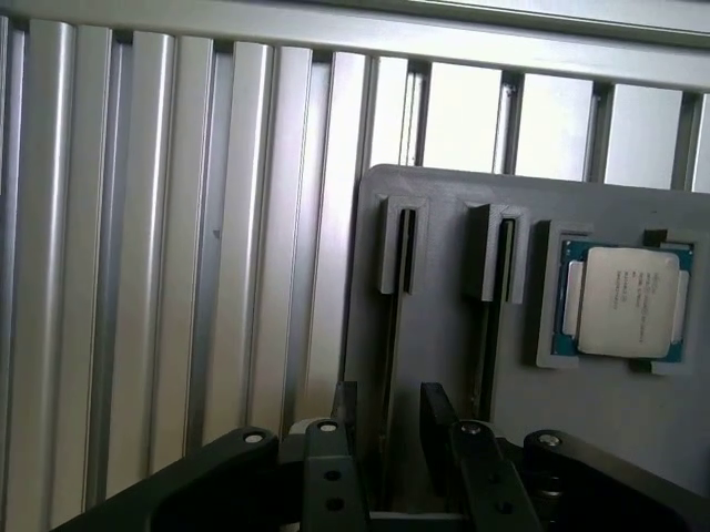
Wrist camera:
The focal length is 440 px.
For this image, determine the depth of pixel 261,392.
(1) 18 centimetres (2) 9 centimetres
1
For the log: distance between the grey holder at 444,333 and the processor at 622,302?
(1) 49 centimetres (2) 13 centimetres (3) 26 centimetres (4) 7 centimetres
4
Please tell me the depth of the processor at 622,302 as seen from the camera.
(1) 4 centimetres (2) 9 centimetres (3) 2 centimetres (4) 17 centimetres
4
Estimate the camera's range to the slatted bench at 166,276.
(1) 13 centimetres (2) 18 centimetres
2
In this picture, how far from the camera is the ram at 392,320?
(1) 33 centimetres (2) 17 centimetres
2
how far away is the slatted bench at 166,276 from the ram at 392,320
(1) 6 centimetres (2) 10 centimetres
2
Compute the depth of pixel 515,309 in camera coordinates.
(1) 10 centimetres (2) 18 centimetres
2
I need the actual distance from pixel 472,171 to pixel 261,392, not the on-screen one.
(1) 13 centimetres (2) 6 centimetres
1
